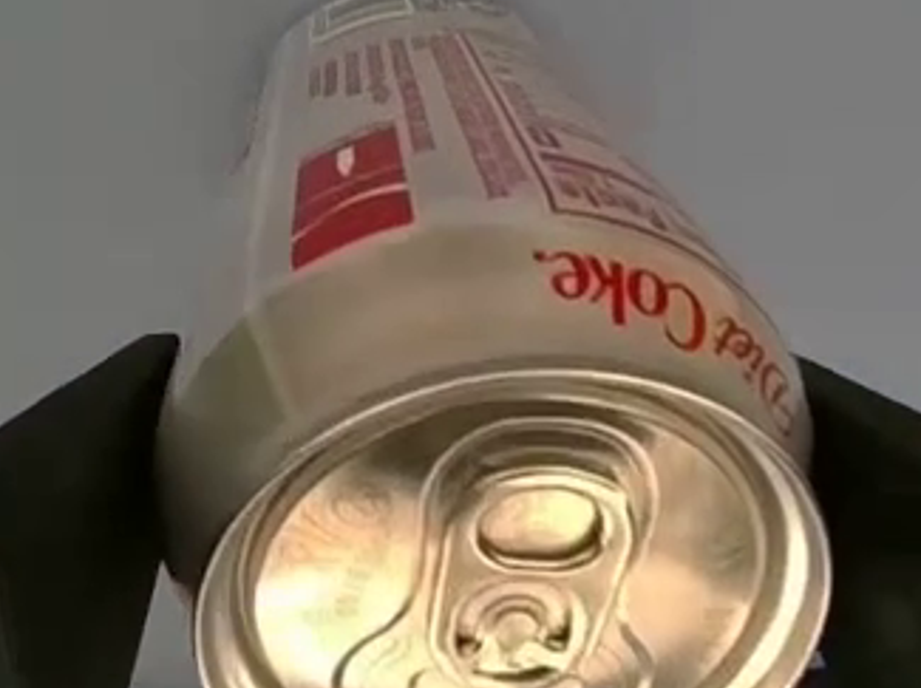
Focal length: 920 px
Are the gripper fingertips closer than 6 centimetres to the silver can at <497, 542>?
Yes
